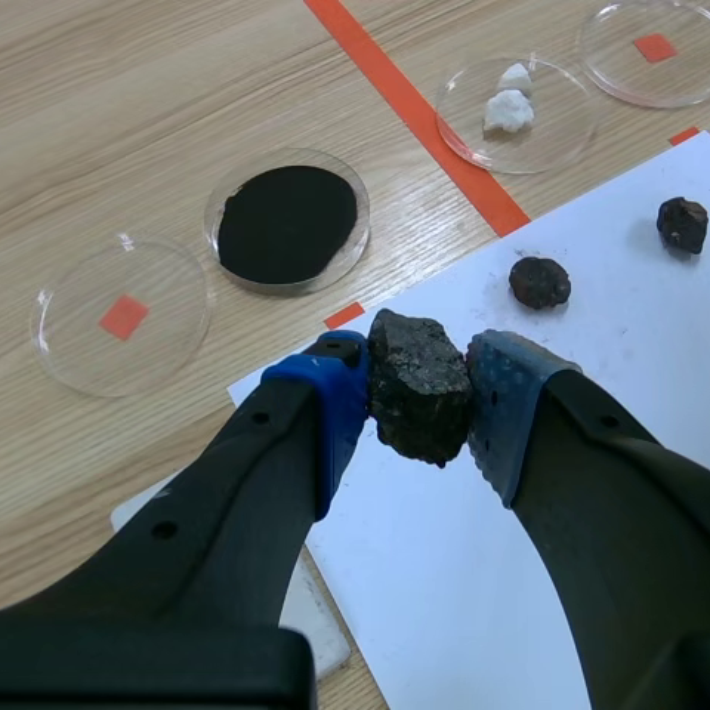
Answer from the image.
If the dark mineral were set centered on the empty petri dish near [123, 314], would some of the empty petri dish near [123, 314] still show around it when seen from above?
(A) no
(B) yes
B
Suppose someone pokes the white paper near [658, 385] so it slides right in the picture; does it go away from the centre or toward the centre of the frame?
(A) toward the centre
(B) away from the centre
B
Would shoving the empty petri dish near [123, 314] rightward bring it closer to the middle of the picture?
(A) yes
(B) no
A
